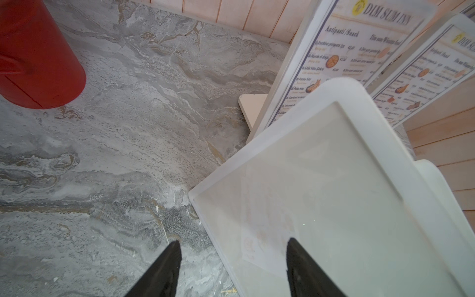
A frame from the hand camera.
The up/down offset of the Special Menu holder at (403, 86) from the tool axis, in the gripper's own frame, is 5.3 centimeters up.
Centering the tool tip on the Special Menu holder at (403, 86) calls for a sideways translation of 29.6 centimeters to the right.
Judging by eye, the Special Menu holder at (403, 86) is 28.9 centimeters from the camera.
